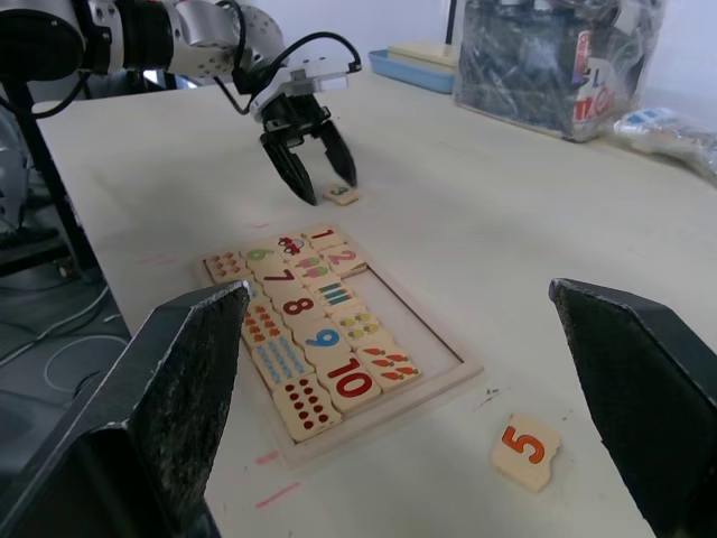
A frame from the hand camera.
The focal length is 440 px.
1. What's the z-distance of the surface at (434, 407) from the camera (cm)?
Somewhere near 24.2 centimeters.
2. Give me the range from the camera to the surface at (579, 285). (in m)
0.089 meters.
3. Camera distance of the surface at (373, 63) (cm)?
91.0 centimeters, roughly.
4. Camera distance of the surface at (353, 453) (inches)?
Estimated at 8.6 inches.
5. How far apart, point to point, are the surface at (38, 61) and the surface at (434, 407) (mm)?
approx 367 millimeters
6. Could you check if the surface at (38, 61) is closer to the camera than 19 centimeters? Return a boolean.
False
